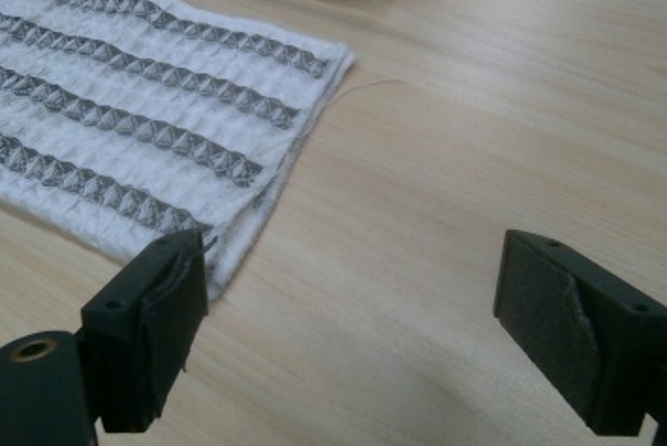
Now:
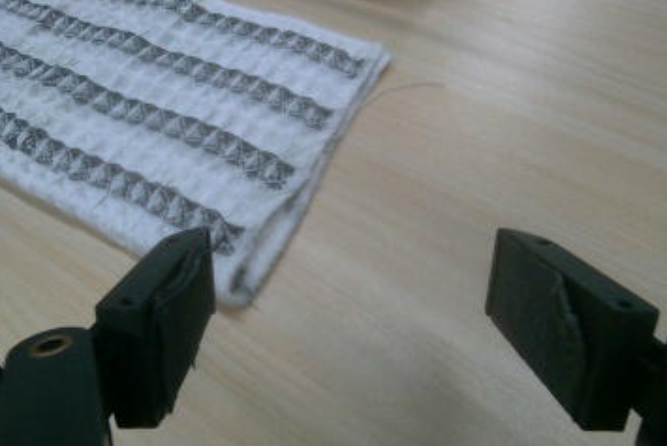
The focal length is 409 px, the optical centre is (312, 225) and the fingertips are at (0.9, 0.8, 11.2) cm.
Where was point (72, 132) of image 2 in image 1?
[45, 140]
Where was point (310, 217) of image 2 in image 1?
[278, 213]
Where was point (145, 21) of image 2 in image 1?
[116, 29]
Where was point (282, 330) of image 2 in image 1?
[252, 322]
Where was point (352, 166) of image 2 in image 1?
[318, 162]
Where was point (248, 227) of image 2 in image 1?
[216, 225]
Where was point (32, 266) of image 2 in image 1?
[7, 271]
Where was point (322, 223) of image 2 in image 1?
[289, 218]
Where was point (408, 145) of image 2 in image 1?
[372, 141]
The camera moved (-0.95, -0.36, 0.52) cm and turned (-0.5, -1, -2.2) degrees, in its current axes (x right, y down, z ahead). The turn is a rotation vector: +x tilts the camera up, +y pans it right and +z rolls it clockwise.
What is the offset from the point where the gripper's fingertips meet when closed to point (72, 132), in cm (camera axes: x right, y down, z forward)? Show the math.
In image 1: (45, 140)
Lens distortion: small
With the camera's turn undone = (45, 140) rotated by (0.5, 1, 2.2) degrees = (58, 127)
Shift in x = 58 - 72 = -14 px
Pixels from centre = 58 - 312 = -254 px
Depth = (focal length * move right - pixels from centre * move ahead) / shift = (409 * (-0.95) - (-254) * 0.52) / (-14) = (-388.55 - (-132.08)) / (-14) = -256.47 / (-14) = 18.3 cm
Right of the camera = (x - centre x) * depth / focal length = (72 - 312) * 18.3 / 409 = -10.7 cm
Down from the camera = (y - centre y) * depth / focal length = (132 - 225) * 18.3 / 409 = -4.2 cm
From the fingertips = (right, down, depth) - fingertips = (-10.7, -4.2, 18.3) - (0.9, 0.8, 11.2) = (-11.6, -5.0, 7.1) cm
Would closing now pinch that exact spot? no
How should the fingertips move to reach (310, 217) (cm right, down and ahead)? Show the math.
In image 1: (278, 213)
Lens distortion: small
With the camera's turn undone = (278, 213) rotated by (0.5, 1, 2.2) degrees = (286, 208)
Shift in x = 286 - 310 = -24 px
Pixels from centre = 286 - 312 = -26 px
Depth = (focal length * move right - pixels from centre * move ahead) / shift = (409 * (-0.95) - (-26) * 0.52) / (-24) = (-388.55 - (-13.52)) / (-24) = -375.03 / (-24) = 15.6 cm
Right of the camera = (x - centre x) * depth / focal length = (310 - 312) * 15.6 / 409 = -0.1 cm
Down from the camera = (y - centre y) * depth / focal length = (217 - 225) * 15.6 / 409 = -0.3 cm
From the fingertips = (right, down, depth) - fingertips = (-0.1, -0.3, 15.6) - (0.9, 0.8, 11.2) = (-1.0, -1.1, 4.4) cm
Would closing now pinch that exact spot? no
